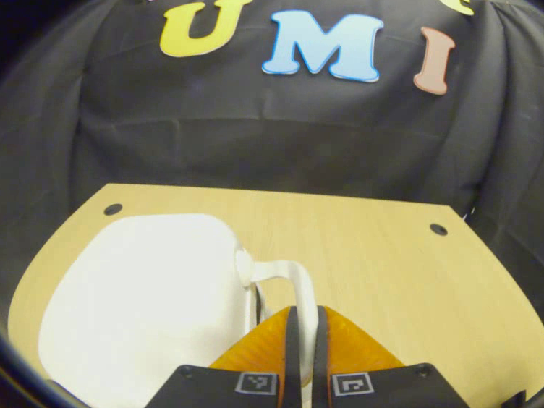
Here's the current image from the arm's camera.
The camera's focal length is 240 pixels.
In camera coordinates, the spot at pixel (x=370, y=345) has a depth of 0.08 meters.
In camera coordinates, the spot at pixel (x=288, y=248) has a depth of 0.47 meters.
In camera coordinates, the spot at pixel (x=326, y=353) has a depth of 0.08 meters.
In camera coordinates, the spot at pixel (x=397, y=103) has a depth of 0.70 meters.
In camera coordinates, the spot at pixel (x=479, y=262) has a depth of 0.40 meters.
